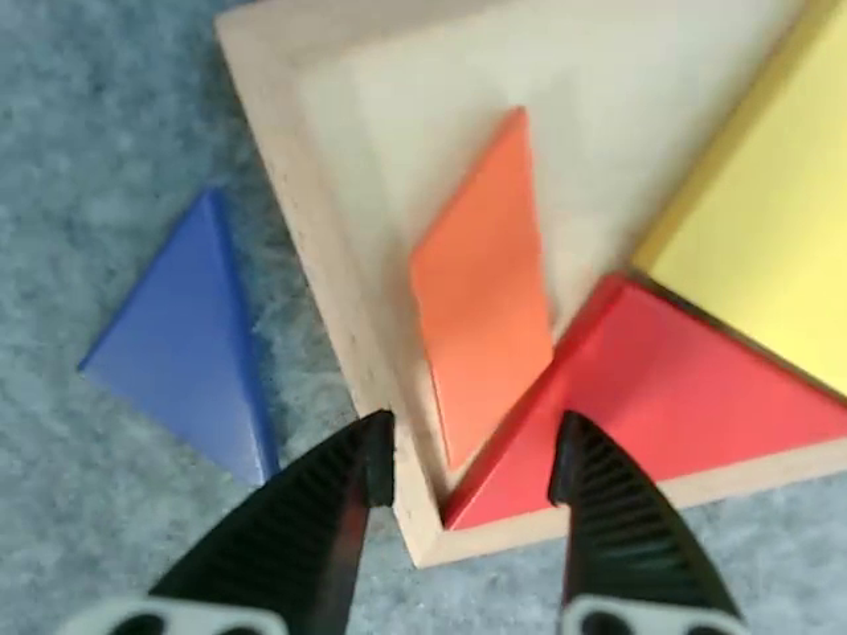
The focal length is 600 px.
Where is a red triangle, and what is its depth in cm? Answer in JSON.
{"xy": [649, 398], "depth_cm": 12.6}
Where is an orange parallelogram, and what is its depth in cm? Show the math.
Pixel: (483, 304)
Endpoints: (416, 299), (545, 285)
Apparent size = sqrt((545 - 416)^2 + (299 - 285)^2) = 130 px
Physical size ≈ 2.6 cm
Depth = focal length * physical size / apparent size = 600 * 2.6 / 130 = 12.0 cm
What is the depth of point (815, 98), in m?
0.106
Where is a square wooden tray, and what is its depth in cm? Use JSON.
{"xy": [306, 253], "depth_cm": 11.3}
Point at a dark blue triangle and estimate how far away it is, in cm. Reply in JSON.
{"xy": [187, 344], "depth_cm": 12.0}
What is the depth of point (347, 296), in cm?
11.7
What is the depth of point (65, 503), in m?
0.141
